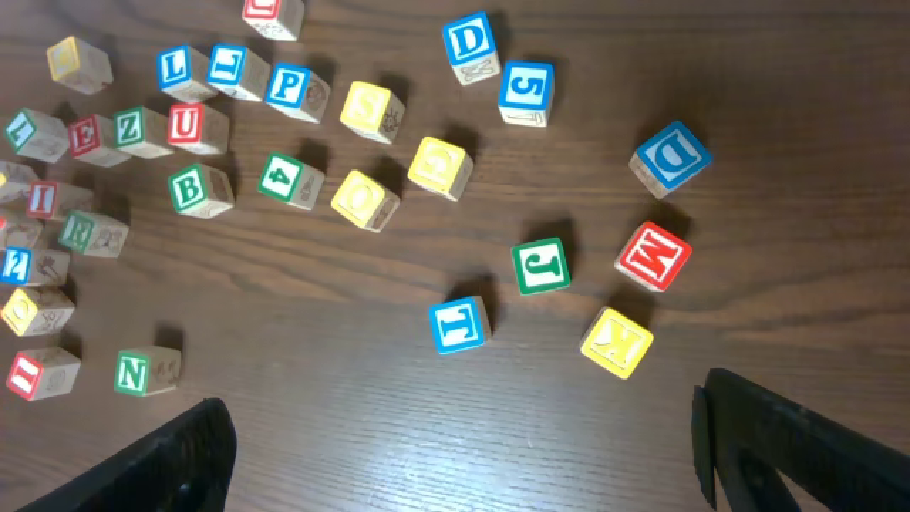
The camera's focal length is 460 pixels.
Operator: Suppose something hits the cube seen at [374, 108] on the side next to the yellow block seen at [617, 340]. Does the cube seen at [374, 108] move right or left in the image?
Robot: Left
Operator: If a tool must reach the yellow block seen at [617, 340] from the side facing the cube seen at [374, 108], is that right or left, from the camera's view?
Robot: Left
